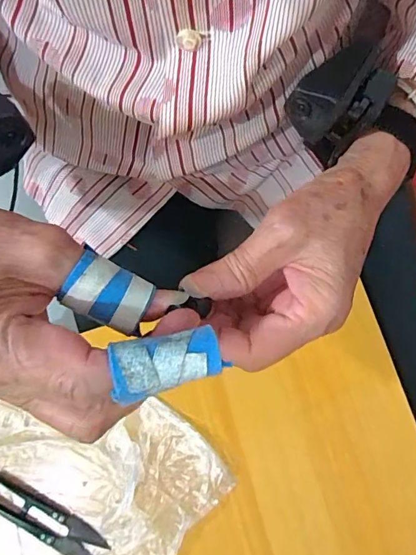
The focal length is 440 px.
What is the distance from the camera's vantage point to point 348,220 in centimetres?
20.2

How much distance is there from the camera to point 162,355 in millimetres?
152

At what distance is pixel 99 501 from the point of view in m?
0.331

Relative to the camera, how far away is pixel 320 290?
19.5 cm

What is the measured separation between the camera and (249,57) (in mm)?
227

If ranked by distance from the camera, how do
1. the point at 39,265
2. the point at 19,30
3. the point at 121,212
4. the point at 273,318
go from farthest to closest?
the point at 121,212
the point at 19,30
the point at 273,318
the point at 39,265

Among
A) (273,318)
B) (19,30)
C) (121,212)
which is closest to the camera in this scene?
(273,318)

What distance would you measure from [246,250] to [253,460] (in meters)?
0.193

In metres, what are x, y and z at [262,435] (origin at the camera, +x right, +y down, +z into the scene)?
(0.041, 0.116, 0.336)

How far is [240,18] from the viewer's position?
22.2 cm

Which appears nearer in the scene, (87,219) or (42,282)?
(42,282)

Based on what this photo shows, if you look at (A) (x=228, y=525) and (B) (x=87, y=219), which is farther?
(B) (x=87, y=219)

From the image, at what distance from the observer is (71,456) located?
1.098 ft

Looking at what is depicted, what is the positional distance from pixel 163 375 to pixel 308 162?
0.277 metres

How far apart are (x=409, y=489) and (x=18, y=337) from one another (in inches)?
11.90

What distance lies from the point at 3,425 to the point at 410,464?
0.980 feet

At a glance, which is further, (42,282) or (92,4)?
(92,4)

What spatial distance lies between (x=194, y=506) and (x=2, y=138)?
0.272 meters

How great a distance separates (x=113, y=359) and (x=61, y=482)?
0.230 meters

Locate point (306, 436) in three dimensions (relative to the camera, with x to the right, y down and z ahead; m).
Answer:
(0.074, 0.117, 0.335)

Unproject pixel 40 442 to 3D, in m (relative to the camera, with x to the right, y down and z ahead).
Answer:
(-0.121, 0.118, 0.336)

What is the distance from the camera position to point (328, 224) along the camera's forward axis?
20.0 centimetres

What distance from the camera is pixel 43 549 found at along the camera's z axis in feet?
1.086
